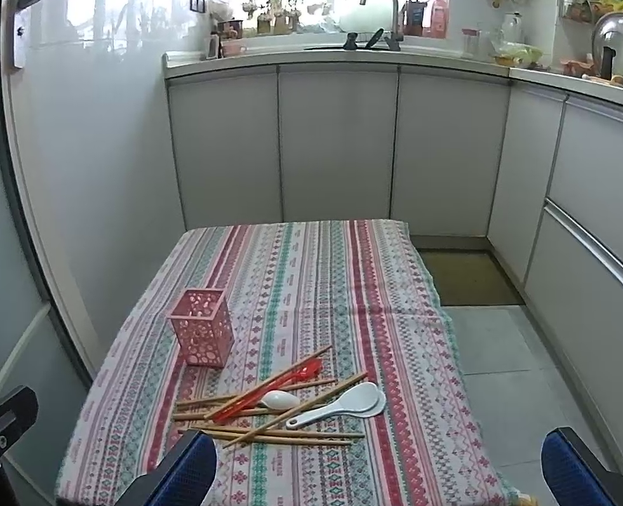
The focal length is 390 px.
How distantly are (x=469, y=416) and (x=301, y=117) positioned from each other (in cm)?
113.0

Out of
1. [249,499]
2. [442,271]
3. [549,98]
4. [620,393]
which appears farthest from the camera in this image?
[442,271]

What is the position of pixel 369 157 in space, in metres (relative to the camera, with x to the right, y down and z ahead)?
(0.199, -0.349, 1.375)

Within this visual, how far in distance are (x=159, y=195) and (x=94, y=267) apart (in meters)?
0.456

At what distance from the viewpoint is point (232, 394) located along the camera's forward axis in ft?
1.742

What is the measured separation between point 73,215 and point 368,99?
979mm

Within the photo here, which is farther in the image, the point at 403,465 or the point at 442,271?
the point at 442,271

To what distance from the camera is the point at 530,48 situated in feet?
4.073

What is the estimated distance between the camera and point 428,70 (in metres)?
1.211

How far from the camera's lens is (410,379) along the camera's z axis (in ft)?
1.793

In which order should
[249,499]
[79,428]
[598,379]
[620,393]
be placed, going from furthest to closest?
[598,379]
[620,393]
[79,428]
[249,499]

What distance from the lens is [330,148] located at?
1.371m

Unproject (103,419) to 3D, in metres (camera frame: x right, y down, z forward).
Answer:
(-0.325, 0.229, 0.492)

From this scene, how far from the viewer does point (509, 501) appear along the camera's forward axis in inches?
14.05

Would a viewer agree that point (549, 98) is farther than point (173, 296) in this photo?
Yes

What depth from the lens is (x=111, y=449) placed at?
1.474 feet

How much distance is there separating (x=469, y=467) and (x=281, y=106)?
4.042 ft

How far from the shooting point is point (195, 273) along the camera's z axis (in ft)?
2.807

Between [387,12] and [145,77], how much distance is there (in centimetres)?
100.0

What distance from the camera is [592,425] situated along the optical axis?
71.9 cm

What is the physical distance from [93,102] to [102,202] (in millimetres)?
266

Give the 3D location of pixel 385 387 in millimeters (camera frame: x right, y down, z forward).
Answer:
(105, 195, 537)
